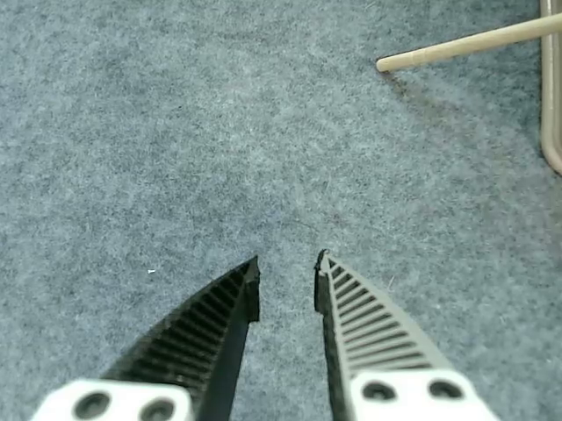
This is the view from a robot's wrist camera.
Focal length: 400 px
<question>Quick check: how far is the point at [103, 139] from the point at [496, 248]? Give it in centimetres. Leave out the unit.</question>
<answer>17.9</answer>
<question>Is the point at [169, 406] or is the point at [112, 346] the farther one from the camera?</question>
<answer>point at [112, 346]</answer>
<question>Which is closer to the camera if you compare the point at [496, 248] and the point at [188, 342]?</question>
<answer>point at [188, 342]</answer>
